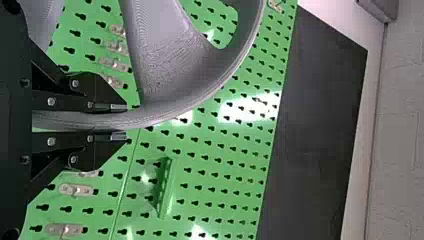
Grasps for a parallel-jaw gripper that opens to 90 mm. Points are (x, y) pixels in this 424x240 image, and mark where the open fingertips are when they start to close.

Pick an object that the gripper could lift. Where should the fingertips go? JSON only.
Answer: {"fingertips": [[154, 183], [176, 188]]}

